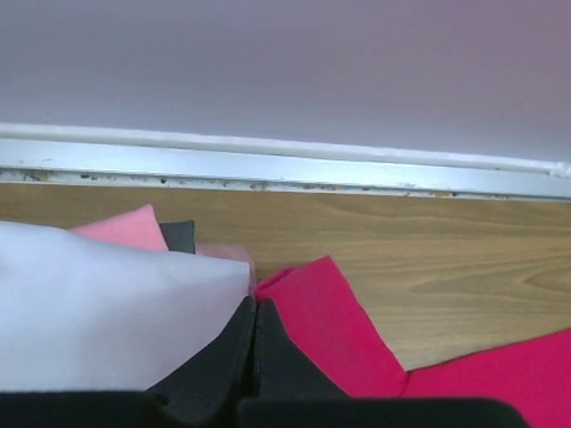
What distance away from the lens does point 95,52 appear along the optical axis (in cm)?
25.0

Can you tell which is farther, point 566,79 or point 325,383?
point 566,79

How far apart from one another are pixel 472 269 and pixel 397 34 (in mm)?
196

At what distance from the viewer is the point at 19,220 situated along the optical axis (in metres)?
0.30

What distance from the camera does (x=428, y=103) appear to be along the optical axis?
317 mm

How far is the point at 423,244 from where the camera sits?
36.1 centimetres

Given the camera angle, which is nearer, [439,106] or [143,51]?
[143,51]

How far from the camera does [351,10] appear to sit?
22.8 centimetres

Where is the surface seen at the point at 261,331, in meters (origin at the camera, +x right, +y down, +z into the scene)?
(-0.005, 0.027, 0.110)

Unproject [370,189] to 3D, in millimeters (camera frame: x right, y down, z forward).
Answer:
(63, -18, 366)

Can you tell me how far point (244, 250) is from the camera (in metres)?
0.32

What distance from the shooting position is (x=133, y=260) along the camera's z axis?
8.45 inches

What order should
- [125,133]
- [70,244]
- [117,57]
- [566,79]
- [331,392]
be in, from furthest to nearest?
[125,133]
[566,79]
[117,57]
[70,244]
[331,392]

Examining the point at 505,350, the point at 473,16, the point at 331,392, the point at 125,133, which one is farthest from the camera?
the point at 505,350

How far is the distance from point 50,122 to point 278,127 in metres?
0.15

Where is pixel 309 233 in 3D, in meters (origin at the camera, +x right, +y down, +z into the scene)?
(0.016, 0.014, 0.341)

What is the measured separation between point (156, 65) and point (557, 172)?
0.34 meters

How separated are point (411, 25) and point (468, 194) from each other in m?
0.19

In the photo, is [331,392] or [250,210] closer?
[331,392]

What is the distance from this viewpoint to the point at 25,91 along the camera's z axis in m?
0.28

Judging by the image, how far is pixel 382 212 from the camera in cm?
36.0

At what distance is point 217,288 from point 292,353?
135mm

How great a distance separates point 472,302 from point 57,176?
303 mm
